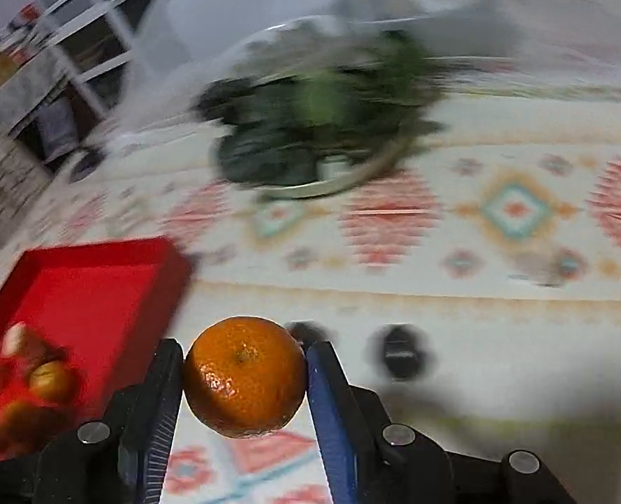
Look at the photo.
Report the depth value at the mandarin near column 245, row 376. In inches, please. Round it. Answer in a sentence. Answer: The distance between the camera and the mandarin near column 245, row 376 comes out to 4 inches.
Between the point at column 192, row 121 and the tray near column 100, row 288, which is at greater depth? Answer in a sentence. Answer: Of the point at column 192, row 121 and the tray near column 100, row 288, the more remote from the camera is the point at column 192, row 121.
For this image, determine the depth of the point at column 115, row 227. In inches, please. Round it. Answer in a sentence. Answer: The z-distance from the camera to the point at column 115, row 227 is 17 inches.
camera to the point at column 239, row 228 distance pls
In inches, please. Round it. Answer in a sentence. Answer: The point at column 239, row 228 appears at a camera distance of 14 inches.
